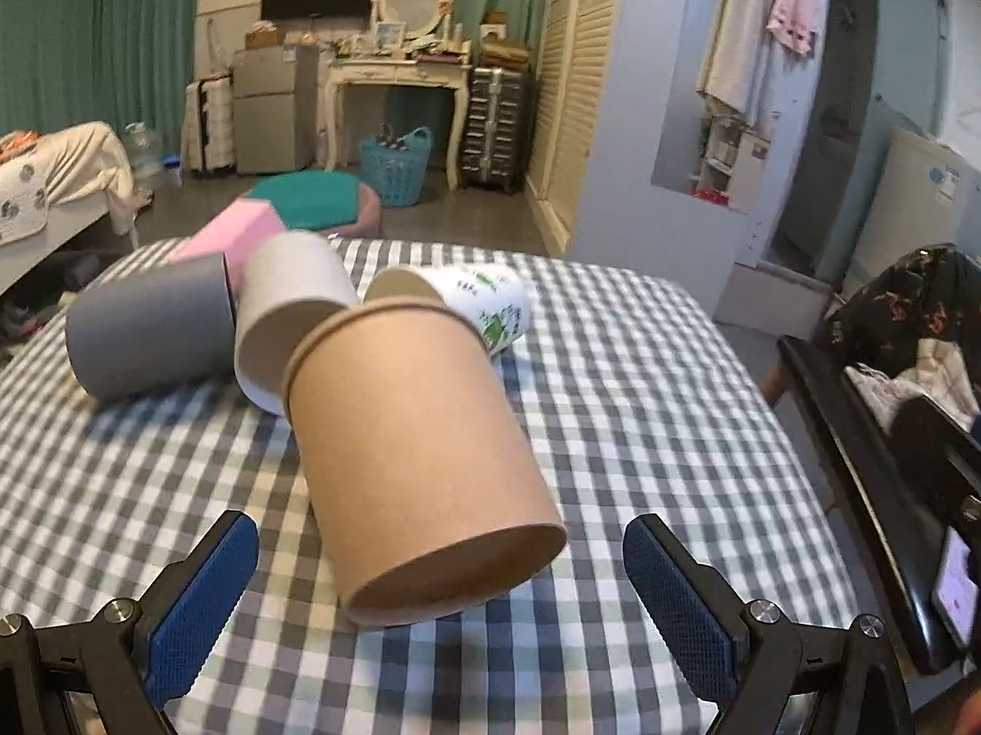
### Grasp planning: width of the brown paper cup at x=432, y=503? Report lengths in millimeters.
67 millimeters

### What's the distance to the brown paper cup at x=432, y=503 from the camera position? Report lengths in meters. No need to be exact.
0.11 meters

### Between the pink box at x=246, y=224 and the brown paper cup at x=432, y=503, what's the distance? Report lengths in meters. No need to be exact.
0.28 meters

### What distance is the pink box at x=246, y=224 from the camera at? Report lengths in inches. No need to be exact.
12 inches

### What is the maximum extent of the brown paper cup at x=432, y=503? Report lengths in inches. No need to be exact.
4 inches

